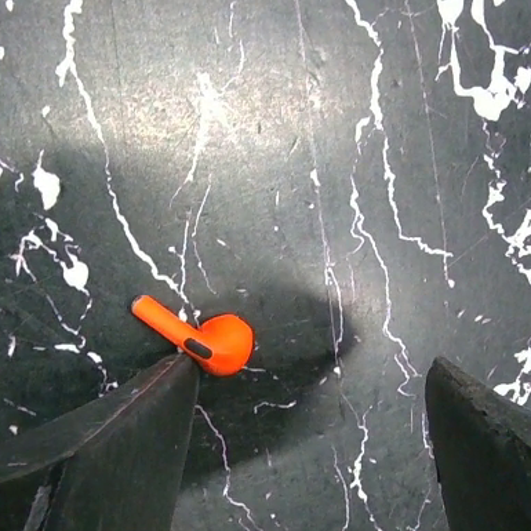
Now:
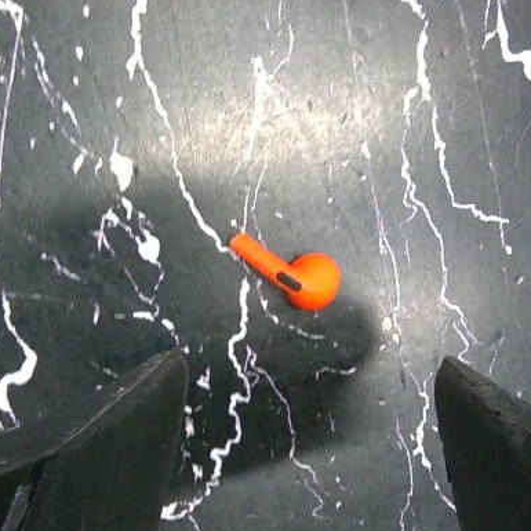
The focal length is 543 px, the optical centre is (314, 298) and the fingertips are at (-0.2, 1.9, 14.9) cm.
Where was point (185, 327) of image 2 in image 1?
[114, 360]
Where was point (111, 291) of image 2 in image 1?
[29, 321]
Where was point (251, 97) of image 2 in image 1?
[196, 115]
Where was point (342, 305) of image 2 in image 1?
[284, 338]
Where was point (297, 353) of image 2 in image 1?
[235, 387]
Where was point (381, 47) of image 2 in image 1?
[335, 72]
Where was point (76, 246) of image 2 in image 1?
out of view
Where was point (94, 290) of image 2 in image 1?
[10, 319]
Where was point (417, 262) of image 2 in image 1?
[361, 294]
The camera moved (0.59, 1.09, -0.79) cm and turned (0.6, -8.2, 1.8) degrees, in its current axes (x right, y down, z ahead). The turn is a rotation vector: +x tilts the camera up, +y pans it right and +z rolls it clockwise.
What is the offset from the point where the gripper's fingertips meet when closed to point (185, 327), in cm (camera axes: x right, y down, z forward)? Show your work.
Same point in image 1: (114, 360)
Lens distortion: small
Without the rotation = (114, 360) rotated by (-0.6, 8.2, -1.8) degrees = (200, 368)
Parallax in y = 368 - 327 = 41 px
Pixels from centre = 368 - 298 = 70 px
Depth = (focal length * move down - pixels from centre * move ahead) / parallax = (543 * 1.09 - 70 * (-0.79)) / 41 = (591.87 - (-55.3)) / 41 = 647.17 / 41 = 15.8 cm
Right of the camera = (x - centre x) * depth / focal length = (185 - 314) * 15.8 / 543 = -3.8 cm
Down from the camera = (y - centre y) * depth / focal length = (327 - 298) * 15.8 / 543 = 0.8 cm
From the fingertips = (right, down, depth) - fingertips = (-3.8, 0.8, 15.8) - (-0.2, 1.9, 14.9) = (-3.6, -1.1, 0.9) cm
Between the fingers? maybe
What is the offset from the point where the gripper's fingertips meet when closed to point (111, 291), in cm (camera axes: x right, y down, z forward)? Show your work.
Same point in image 1: (29, 321)
Lens distortion: small
Without the rotation = (29, 321) rotated by (-0.6, 8.2, -1.8) degrees = (123, 332)
Parallax in y = 332 - 291 = 41 px
Pixels from centre = 332 - 298 = 34 px
Depth = (focal length * move down - pixels from centre * move ahead) / parallax = (543 * 1.09 - 34 * (-0.79)) / 41 = (591.87 - (-26.86)) / 41 = 618.73 / 41 = 15.1 cm
Right of the camera = (x - centre x) * depth / focal length = (111 - 314) * 15.1 / 543 = -5.6 cm
Down from the camera = (y - centre y) * depth / focal length = (291 - 298) * 15.1 / 543 = -0.2 cm
From the fingertips = (right, down, depth) - fingertips = (-5.6, -0.2, 15.1) - (-0.2, 1.9, 14.9) = (-5.4, -2.1, 0.2) cm
Between the fingers? no
